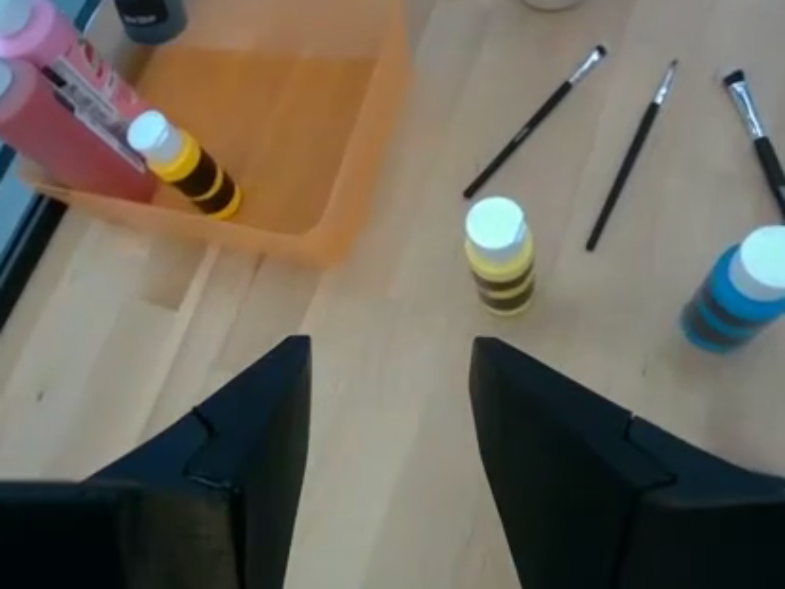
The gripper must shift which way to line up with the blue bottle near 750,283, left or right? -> Going by the photo, right.
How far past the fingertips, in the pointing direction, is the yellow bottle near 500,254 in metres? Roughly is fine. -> Something like 0.17 m.
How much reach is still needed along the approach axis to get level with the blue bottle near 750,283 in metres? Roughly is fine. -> Close to 0.13 m.
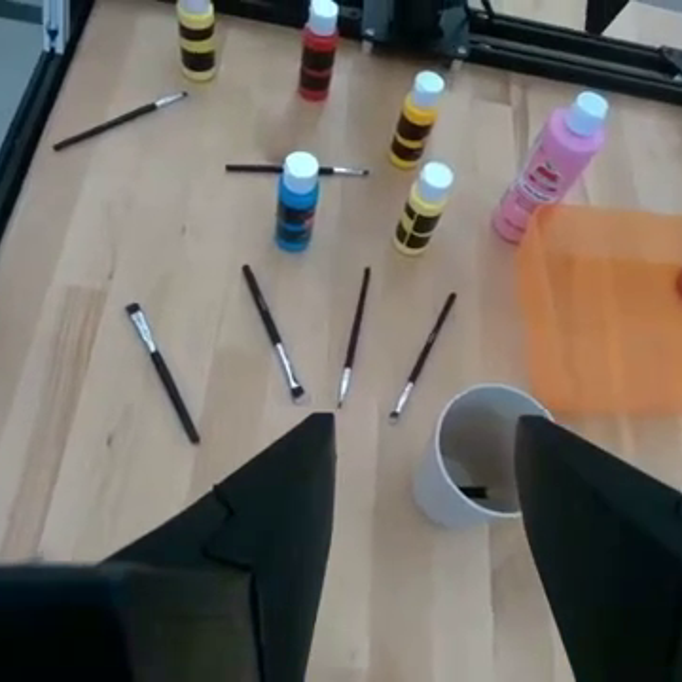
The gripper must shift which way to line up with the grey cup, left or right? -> Going by the photo, right.
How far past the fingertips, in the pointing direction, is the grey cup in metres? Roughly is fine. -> Something like 0.32 m.
